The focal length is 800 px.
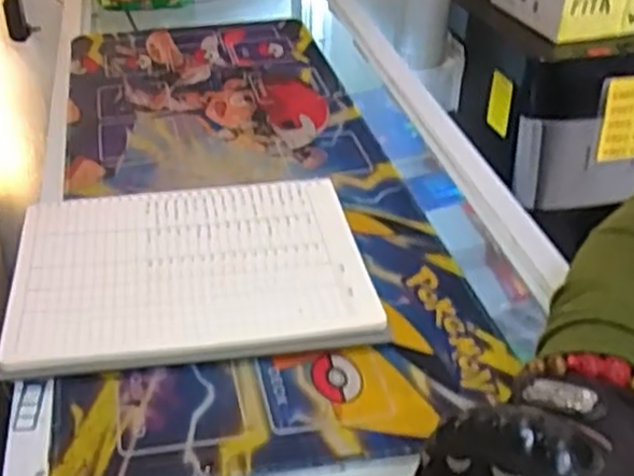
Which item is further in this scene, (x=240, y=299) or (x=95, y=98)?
(x=95, y=98)

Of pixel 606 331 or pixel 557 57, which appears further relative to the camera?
pixel 557 57

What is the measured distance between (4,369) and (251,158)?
31.7 cm

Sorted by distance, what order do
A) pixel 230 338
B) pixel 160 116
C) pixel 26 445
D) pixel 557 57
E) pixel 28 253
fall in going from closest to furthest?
1. pixel 26 445
2. pixel 230 338
3. pixel 28 253
4. pixel 160 116
5. pixel 557 57

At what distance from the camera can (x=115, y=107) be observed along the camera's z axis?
797mm

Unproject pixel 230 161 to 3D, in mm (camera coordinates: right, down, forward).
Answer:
(-82, -72, 732)

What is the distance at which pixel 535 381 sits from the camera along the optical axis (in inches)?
17.21

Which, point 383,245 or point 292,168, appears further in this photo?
point 292,168

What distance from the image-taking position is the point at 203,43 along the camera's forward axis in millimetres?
932

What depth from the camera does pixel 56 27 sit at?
1.115 m

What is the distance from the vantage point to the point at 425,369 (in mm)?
535

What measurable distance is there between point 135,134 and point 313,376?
1.144ft

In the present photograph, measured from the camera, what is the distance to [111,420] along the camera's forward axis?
0.485 m

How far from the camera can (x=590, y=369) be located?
0.439 metres

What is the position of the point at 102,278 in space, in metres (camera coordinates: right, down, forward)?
(-0.157, 0.029, 0.570)

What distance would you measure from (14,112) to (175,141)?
0.538 metres

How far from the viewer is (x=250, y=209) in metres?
0.645

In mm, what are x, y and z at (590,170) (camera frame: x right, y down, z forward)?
(354, -92, 1097)

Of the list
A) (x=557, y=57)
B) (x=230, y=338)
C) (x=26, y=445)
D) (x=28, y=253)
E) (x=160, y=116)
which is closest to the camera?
(x=26, y=445)

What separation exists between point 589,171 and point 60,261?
76.1 cm

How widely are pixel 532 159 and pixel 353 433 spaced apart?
70.6 centimetres

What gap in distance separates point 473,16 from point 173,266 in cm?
77.3

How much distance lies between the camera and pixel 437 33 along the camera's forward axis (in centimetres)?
118.5
